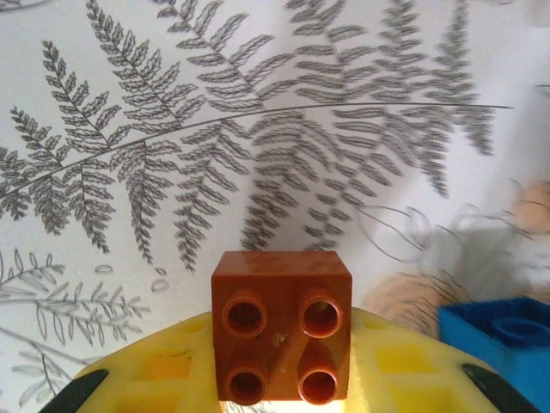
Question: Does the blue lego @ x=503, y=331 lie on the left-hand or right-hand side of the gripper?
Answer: Right!

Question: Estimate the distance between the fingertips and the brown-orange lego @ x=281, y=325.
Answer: About 20 millimeters.

